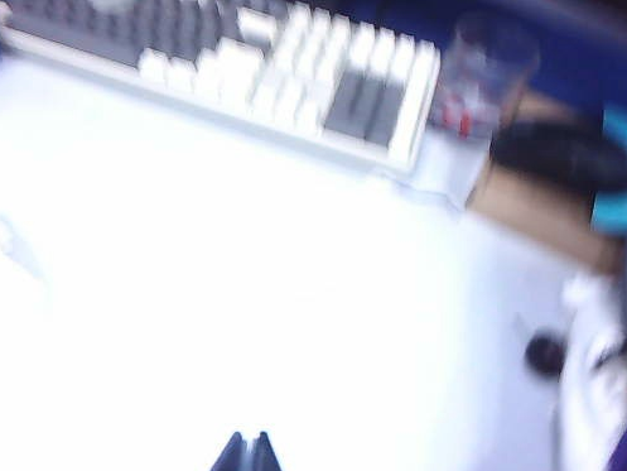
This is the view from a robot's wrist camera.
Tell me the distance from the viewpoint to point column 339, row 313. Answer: 16.4in
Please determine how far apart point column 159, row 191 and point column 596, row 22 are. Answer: 13.5in
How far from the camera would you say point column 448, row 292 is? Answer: 17.6in
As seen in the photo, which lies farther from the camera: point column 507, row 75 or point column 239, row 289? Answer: point column 507, row 75
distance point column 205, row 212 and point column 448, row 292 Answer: 7.8in
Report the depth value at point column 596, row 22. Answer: 16.1in
